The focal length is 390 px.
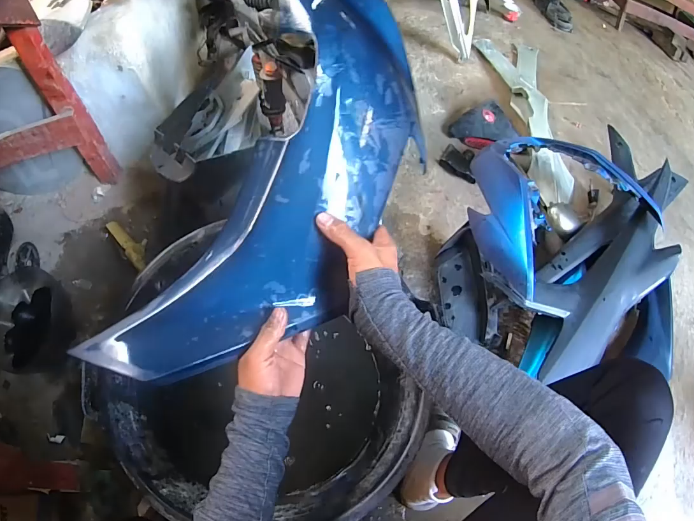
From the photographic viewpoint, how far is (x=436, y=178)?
976 mm

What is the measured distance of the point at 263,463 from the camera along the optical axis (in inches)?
13.75

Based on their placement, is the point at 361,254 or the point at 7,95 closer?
the point at 361,254

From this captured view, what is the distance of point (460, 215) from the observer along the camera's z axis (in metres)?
0.92

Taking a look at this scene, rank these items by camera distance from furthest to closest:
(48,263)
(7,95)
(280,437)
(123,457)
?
1. (48,263)
2. (7,95)
3. (123,457)
4. (280,437)

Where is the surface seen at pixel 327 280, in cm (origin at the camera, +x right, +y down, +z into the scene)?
(-2.2, 2.2, 43.8)

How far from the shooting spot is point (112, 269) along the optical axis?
83.8 cm

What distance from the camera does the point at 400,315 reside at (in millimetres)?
366

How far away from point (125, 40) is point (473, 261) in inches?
34.05

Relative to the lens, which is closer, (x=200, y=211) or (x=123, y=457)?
(x=123, y=457)

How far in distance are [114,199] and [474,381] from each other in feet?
3.15

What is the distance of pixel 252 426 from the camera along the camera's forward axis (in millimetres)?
361

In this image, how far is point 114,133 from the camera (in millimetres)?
813

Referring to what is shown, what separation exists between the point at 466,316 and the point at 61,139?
973mm

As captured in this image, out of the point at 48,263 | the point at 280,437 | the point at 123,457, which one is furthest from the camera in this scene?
the point at 48,263

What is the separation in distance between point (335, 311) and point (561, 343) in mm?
466

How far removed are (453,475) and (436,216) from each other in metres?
0.58

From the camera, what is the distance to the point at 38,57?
507mm

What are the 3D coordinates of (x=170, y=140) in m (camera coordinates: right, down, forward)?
(-0.330, -0.233, 0.673)

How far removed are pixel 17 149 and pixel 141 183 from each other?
35.3 centimetres

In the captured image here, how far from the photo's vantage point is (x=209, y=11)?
1.19m

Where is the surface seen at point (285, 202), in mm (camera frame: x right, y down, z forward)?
(-63, -60, 403)
